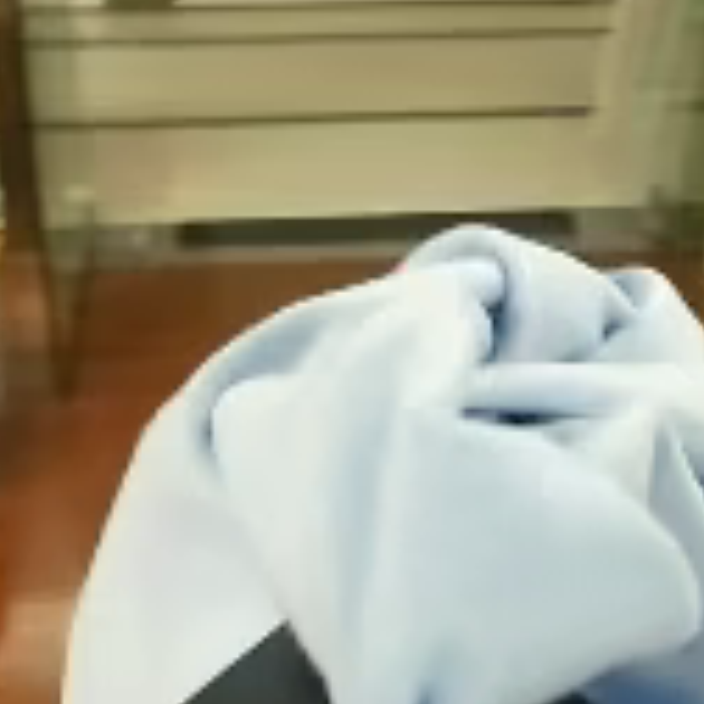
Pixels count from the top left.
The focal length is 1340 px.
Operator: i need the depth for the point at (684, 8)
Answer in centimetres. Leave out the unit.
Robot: 133.3
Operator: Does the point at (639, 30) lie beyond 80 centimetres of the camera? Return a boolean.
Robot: True
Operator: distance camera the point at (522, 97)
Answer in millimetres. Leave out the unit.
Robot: 1379
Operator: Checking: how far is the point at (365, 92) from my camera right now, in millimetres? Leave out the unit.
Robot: 1360
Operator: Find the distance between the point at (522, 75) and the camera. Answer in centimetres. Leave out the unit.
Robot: 136.6
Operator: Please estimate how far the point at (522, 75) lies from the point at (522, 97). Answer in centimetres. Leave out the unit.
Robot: 2.4
